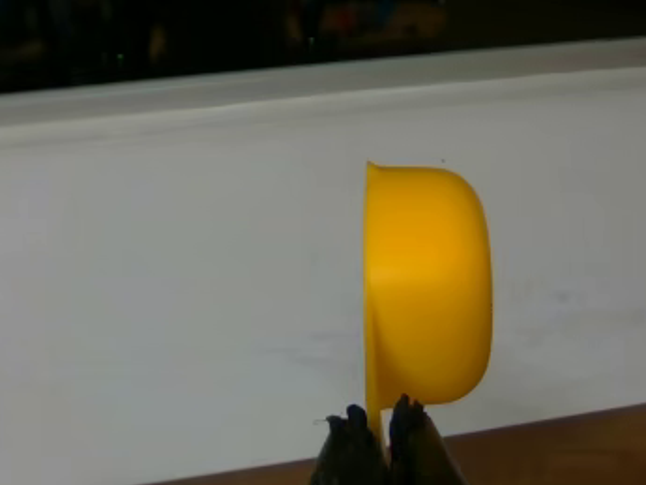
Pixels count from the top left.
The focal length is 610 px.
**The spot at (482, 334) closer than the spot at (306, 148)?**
Yes.

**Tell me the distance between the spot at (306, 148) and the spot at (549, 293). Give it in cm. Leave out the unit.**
27.0

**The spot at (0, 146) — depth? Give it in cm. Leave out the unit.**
44.3

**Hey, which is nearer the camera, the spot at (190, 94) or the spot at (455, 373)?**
spot at (455, 373)

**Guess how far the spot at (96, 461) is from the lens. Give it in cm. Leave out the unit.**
59.0

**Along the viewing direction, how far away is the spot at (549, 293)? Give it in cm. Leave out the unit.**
55.6

